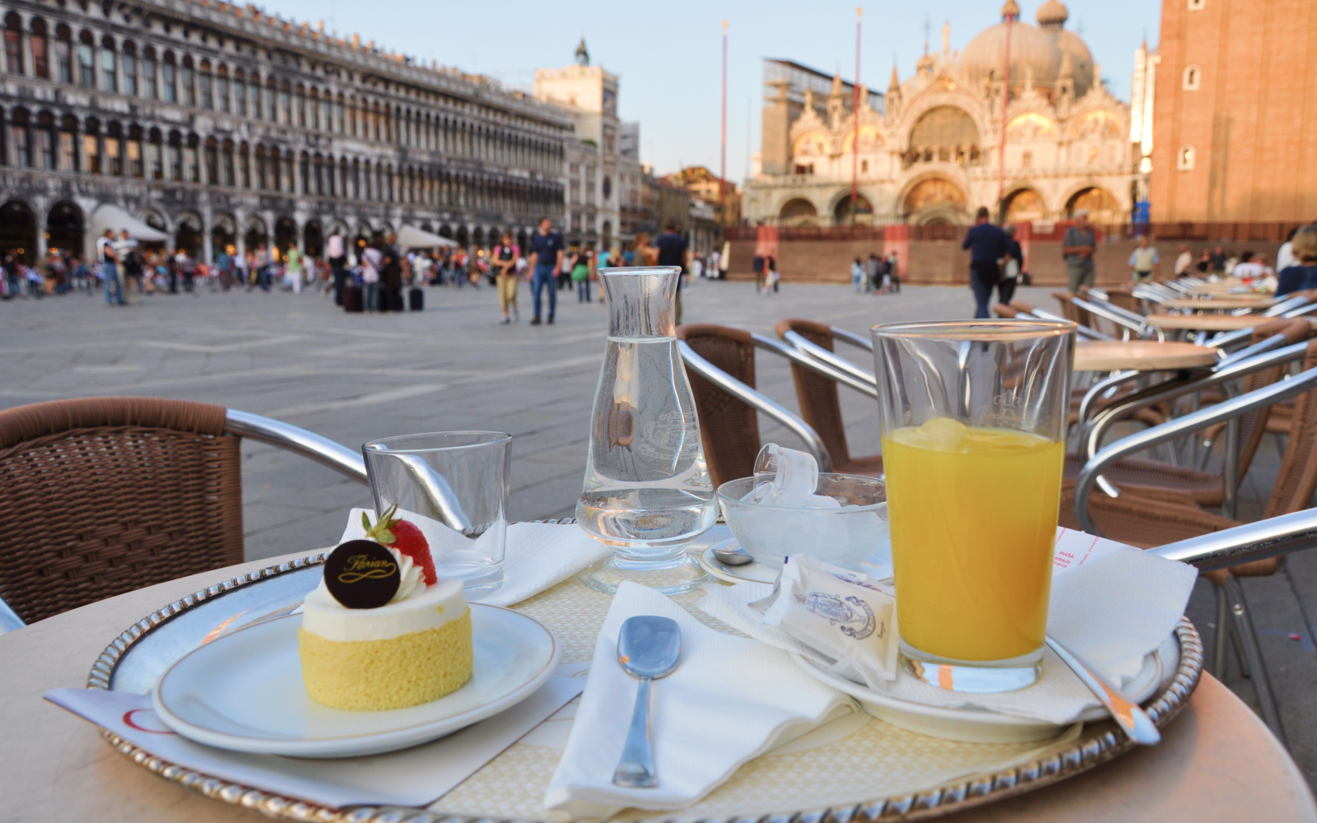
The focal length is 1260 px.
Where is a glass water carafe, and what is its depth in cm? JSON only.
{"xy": [644, 444], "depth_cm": 66.2}
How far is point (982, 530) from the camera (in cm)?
47.4
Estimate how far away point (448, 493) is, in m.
0.598
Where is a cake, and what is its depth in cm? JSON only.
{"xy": [385, 634], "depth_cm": 48.0}
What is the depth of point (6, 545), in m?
0.818
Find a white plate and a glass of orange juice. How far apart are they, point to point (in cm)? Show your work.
White plate: pixel (298, 726), depth ~ 45.6 cm
Glass of orange juice: pixel (974, 491), depth ~ 47.3 cm
Difference across the image ~ 26.3 cm
Depth difference = 47.3 - 45.6 = 1.7 cm
Straight-line distance = sqrt(difference across the image**2 + depth difference**2) = sqrt(26.3**2 + 1.7**2) = 26.4 cm
